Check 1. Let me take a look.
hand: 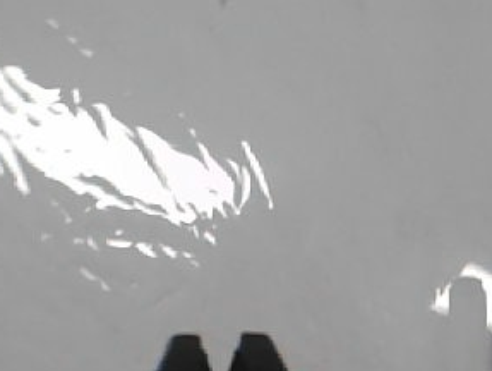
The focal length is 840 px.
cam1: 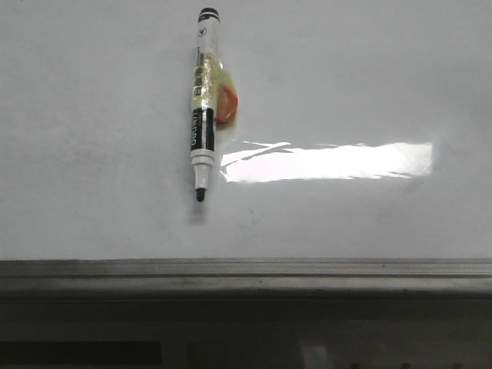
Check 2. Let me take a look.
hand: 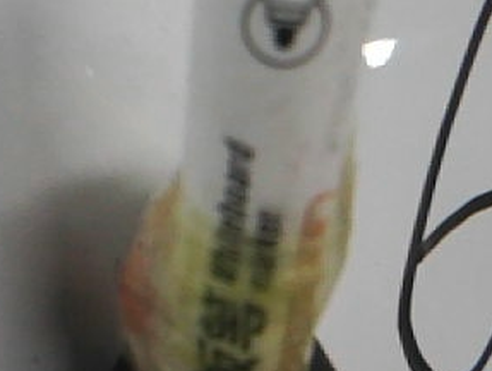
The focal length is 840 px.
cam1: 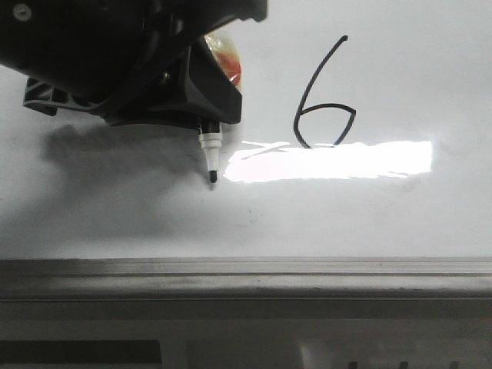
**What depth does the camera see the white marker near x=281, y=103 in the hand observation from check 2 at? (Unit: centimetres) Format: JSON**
{"result_cm": 6.9}

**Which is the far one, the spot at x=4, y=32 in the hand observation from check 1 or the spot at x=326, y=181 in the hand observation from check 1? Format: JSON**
{"result": "spot at x=326, y=181 in the hand observation from check 1"}

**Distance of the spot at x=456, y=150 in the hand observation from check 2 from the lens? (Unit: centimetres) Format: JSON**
{"result_cm": 15.3}

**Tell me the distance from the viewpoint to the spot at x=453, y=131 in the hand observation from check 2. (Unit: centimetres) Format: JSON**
{"result_cm": 15.2}

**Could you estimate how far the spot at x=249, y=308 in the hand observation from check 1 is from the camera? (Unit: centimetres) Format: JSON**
{"result_cm": 26.5}

